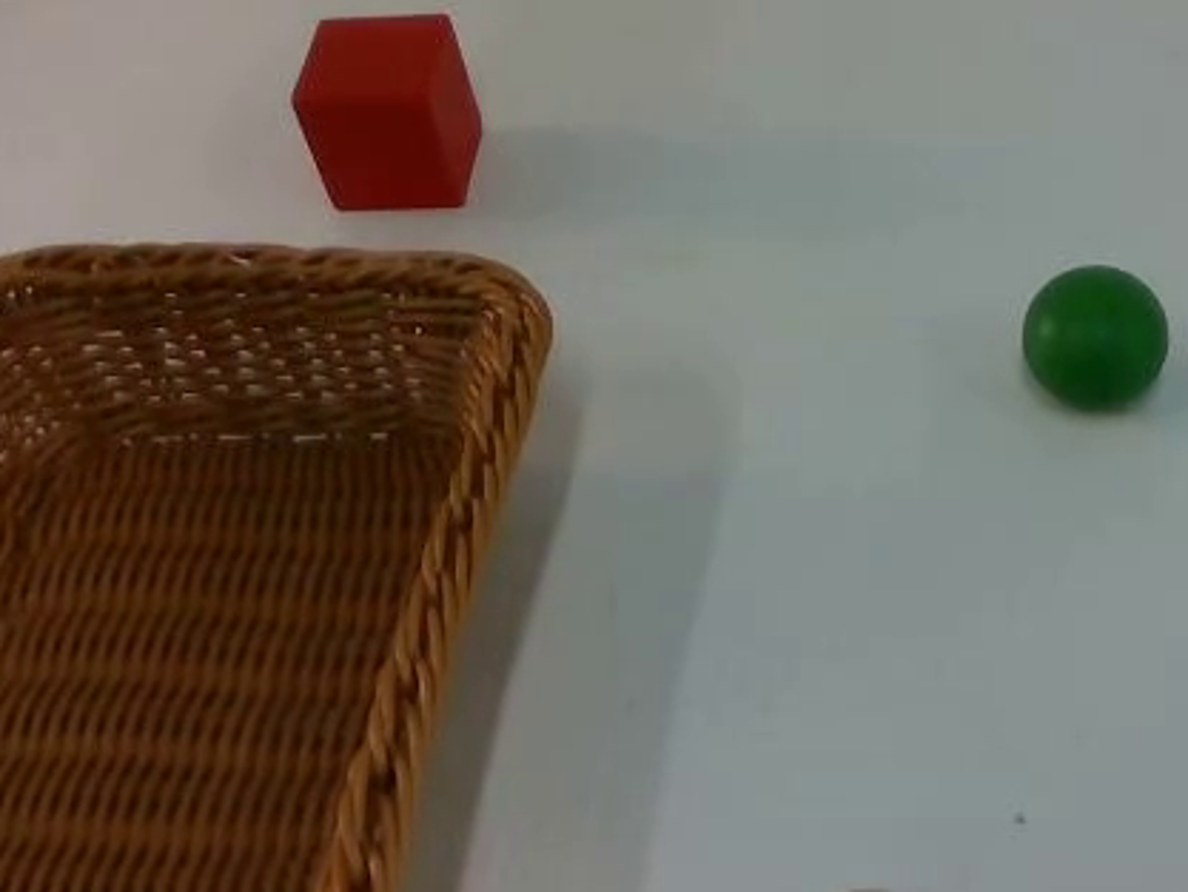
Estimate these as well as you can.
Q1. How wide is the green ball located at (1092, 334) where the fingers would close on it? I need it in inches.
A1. Approximately 1.7 inches

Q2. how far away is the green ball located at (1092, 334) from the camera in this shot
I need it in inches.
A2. Approximately 20.2 inches

